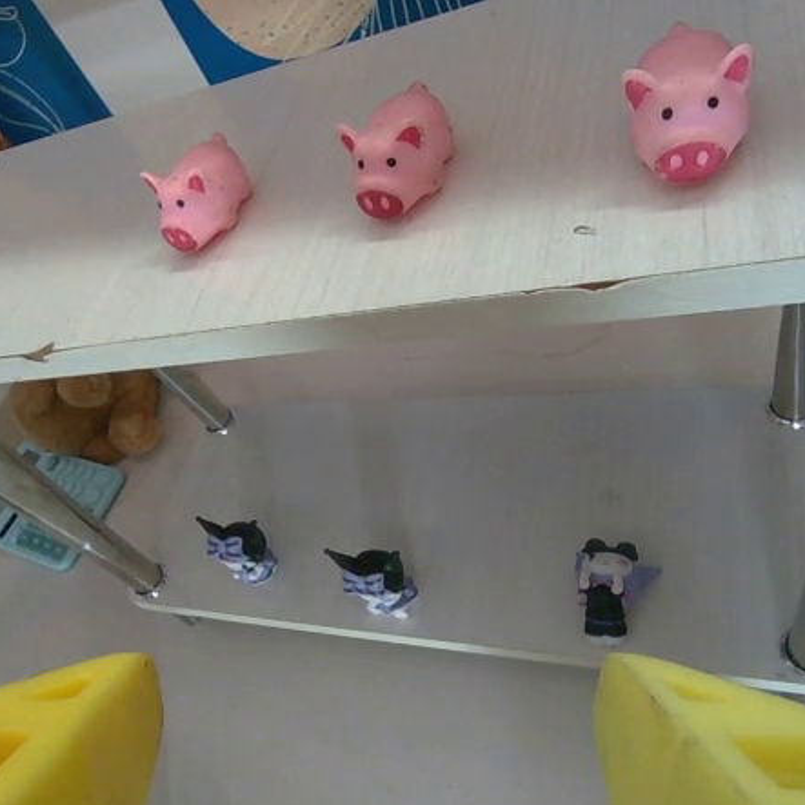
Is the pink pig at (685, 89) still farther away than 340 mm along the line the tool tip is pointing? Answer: no
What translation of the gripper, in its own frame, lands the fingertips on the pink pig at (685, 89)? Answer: right 81 mm, up 69 mm, forward 140 mm
